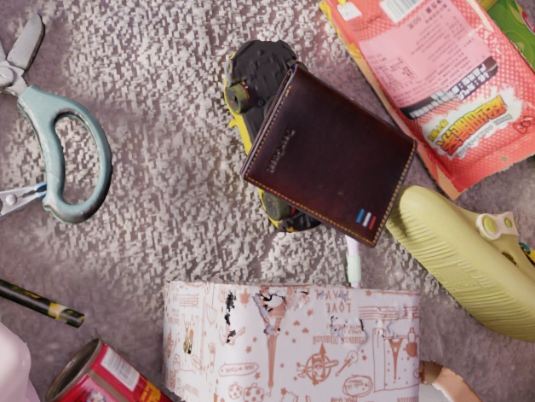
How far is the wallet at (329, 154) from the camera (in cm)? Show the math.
Edge pixels: (265, 117), (401, 187)
Physical size ≈ 11.6 cm
Size in the image = √((401 - 265)² + (187 - 117)²) = 153 px
Focal length ≈ 780 px
Depth = focal length × physical size / size in the image = 780 × 11.6 / 153 = 59.1 cm
